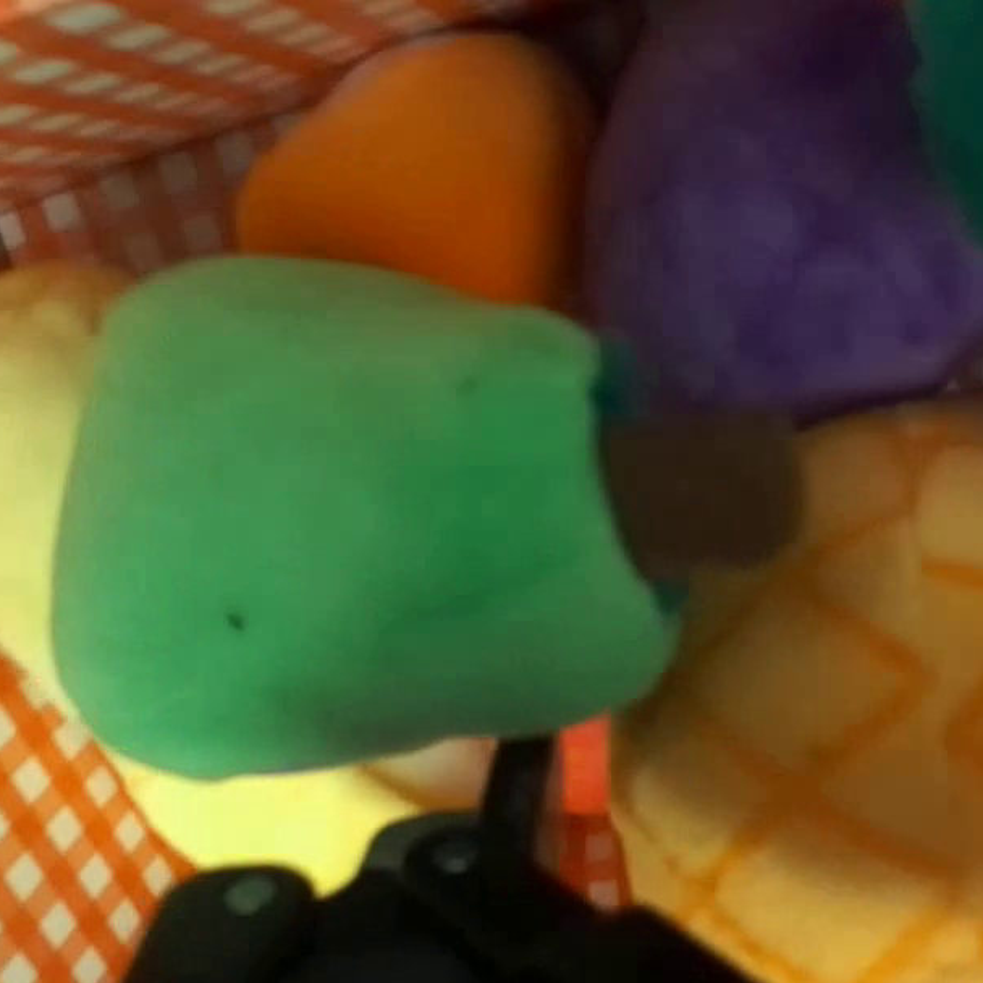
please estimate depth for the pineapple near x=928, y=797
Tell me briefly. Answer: The pineapple near x=928, y=797 is at a depth of 12.0cm.
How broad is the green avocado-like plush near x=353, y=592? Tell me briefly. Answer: The breadth of the green avocado-like plush near x=353, y=592 is about 5.6cm.
